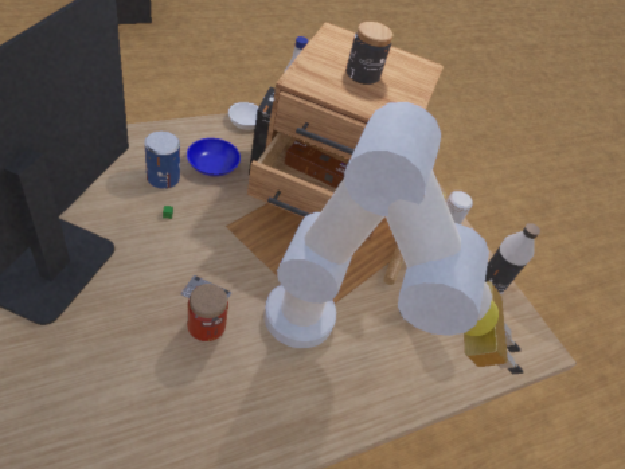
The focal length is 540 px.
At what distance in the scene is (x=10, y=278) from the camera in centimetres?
98.0

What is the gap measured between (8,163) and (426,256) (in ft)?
2.057

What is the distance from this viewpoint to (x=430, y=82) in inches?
45.21

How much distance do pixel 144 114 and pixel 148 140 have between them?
1.368 meters

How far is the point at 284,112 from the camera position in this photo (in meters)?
1.064

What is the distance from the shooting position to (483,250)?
2.408 ft

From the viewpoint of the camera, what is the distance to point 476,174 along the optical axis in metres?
2.590

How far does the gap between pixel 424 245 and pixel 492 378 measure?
489 mm

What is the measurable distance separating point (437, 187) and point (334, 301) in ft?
1.482

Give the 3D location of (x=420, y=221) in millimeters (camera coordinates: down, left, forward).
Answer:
(-17, -139, 695)

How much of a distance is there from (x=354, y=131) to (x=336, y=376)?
465mm

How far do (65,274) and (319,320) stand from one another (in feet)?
1.603

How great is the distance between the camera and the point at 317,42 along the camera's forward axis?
1168mm

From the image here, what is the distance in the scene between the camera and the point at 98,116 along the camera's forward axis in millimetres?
987

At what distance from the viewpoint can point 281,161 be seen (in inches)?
46.61

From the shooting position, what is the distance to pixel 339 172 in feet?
3.734

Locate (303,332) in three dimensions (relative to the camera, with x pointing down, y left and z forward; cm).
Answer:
(18.3, 1.7, 99.5)

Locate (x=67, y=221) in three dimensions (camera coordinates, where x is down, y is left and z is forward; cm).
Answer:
(-2.8, 50.4, 110.4)
